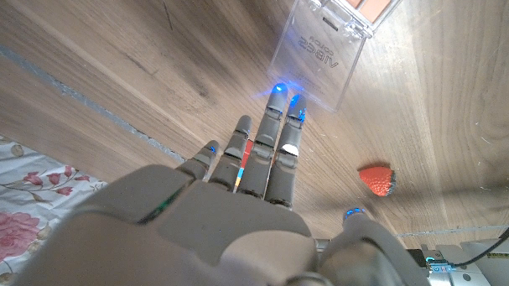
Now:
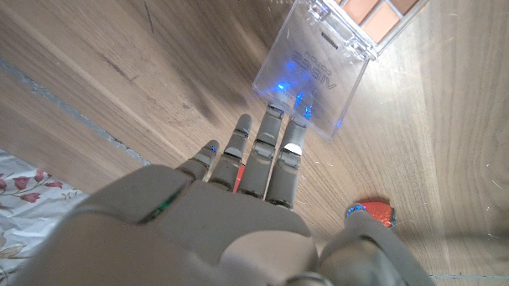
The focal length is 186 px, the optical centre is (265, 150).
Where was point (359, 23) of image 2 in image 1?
[356, 7]
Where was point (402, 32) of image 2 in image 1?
[394, 10]
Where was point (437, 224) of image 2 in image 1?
[434, 182]
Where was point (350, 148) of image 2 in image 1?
[353, 119]
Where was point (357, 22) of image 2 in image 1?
[354, 5]
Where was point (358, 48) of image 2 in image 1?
[356, 28]
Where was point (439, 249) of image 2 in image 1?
[437, 206]
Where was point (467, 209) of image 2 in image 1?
[460, 166]
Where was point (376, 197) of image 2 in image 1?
[378, 162]
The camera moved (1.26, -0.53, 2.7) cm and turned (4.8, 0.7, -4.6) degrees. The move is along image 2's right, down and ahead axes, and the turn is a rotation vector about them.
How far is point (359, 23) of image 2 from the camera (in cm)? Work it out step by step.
In image 1: (356, 7)
Lens distortion: small, but non-square pixels can throw off triangulation
Depth by eye ≈ 13.2 cm
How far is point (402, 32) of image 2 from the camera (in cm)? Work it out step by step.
In image 1: (394, 10)
Lens distortion: small, but non-square pixels can throw off triangulation
Depth by eye ≈ 13.4 cm
